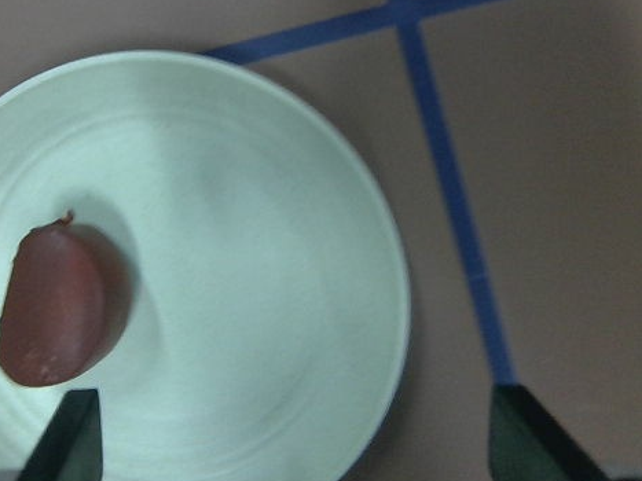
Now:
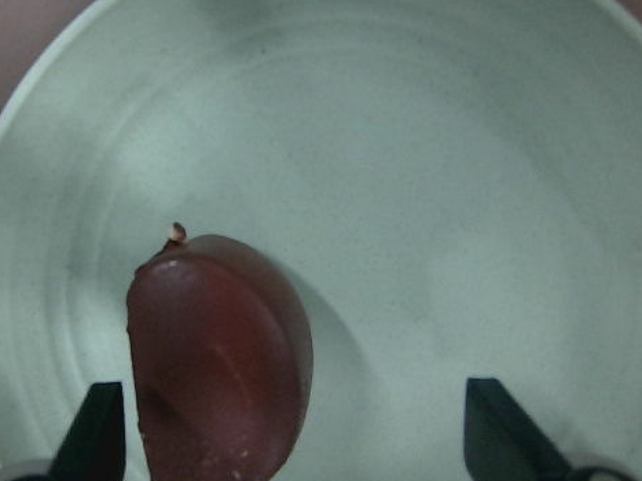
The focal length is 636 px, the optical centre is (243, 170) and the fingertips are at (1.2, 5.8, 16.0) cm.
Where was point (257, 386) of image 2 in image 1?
[74, 322]
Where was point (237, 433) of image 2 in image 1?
[53, 345]
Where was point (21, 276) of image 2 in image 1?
out of view
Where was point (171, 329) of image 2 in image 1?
[37, 271]
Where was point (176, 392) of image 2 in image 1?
[26, 310]
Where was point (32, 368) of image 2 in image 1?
out of view
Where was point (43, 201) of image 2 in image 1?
out of view
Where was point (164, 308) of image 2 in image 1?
[38, 258]
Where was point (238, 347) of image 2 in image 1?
[72, 295]
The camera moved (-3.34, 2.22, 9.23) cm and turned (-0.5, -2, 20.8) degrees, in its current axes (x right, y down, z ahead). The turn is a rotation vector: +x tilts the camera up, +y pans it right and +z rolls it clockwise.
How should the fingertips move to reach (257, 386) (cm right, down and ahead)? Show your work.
Same point in image 1: (74, 322)
Lens distortion: small
Corrected for the turn = (74, 322) rotated by (0.5, 2, -20.8) degrees = (161, 361)
Parallax in x = 161 − 257 = -96 px
Pixels from centre = 161 − 243 = -82 px
Depth = (focal length × move right − pixels from centre × move ahead) ÷ parallax = (636 × (-3.34) − (-82) × 9.23) ÷ (-96) = (-2124.24 − (-756.86)) ÷ (-96) = -1367.38 ÷ (-96) = 14.2 cm
Right of the camera = (x − centre x) × depth ÷ focal length = (257 − 243) × 14.2 ÷ 636 = 0.3 cm
Down from the camera = (y − centre y) × depth ÷ focal length = (386 − 170) × 14.2 ÷ 636 = 4.8 cm
Offset = (right, down, depth) − fingertips = (0.3, 4.8, 14.2) − (1.2, 5.8, 16.0) = (-0.9, -1.0, -1.8) cm
Would the fingertips close on that exact spot? maybe
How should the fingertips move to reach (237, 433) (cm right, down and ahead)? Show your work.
Same point in image 1: (53, 345)
Lens distortion: small
Corrected for the turn = (53, 345) rotated by (0.5, 2, -20.8) degrees = (149, 389)
Parallax in x = 149 − 237 = -88 px
Pixels from centre = 149 − 243 = -94 px
Depth = (focal length × move right − pixels from centre × move ahead) ÷ parallax = (636 × (-3.34) − (-94) × 9.23) ÷ (-88) = (-2124.24 − (-867.62)) ÷ (-88) = -1256.62 ÷ (-88) = 14.3 cm
Right of the camera = (x − centre x) × depth ÷ focal length = (237 − 243) × 14.3 ÷ 636 = -0.1 cm
Down from the camera = (y − centre y) × depth ÷ focal length = (433 − 170) × 14.3 ÷ 636 = 5.9 cm
Offset = (right, down, depth) − fingertips = (-0.1, 5.9, 14.3) − (1.2, 5.8, 16.0) = (-1.3, 0.1, -1.7) cm
Would the fingertips close on that exact spot? yes
